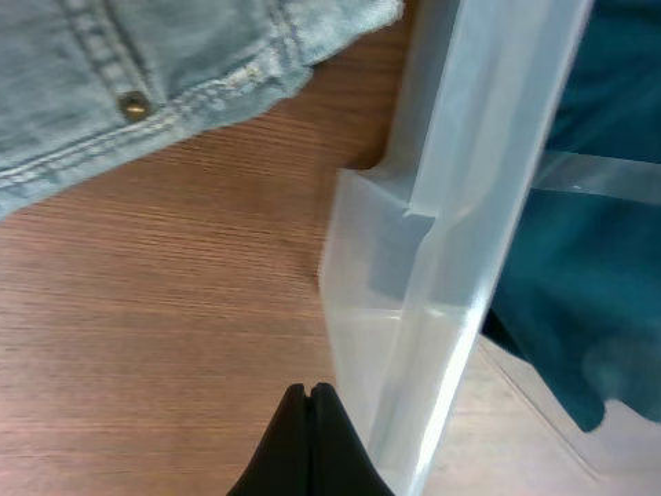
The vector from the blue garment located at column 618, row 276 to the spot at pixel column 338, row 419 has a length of 12.8 cm.
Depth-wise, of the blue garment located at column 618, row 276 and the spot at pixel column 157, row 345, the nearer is the blue garment located at column 618, row 276.
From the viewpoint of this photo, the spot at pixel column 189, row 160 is 18.4 cm away.
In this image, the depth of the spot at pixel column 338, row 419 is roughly 7.5 cm.
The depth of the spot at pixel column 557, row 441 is 28.9 cm.
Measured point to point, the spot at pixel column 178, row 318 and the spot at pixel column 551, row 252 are 15.9 cm apart.
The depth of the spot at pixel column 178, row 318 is 20.8 cm.
